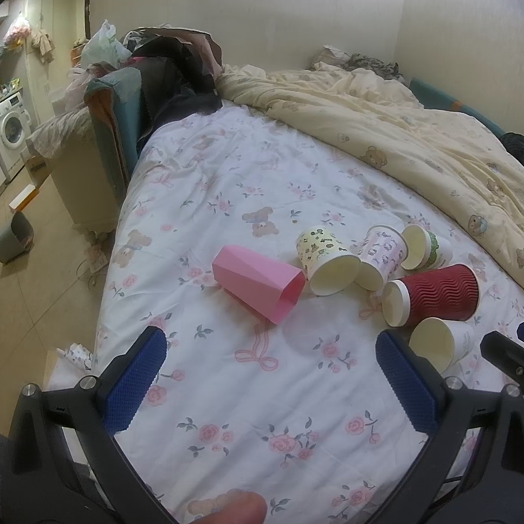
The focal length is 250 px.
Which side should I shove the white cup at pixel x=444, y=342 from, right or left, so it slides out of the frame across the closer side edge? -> Left.
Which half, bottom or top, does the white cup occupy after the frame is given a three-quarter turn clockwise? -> Top.
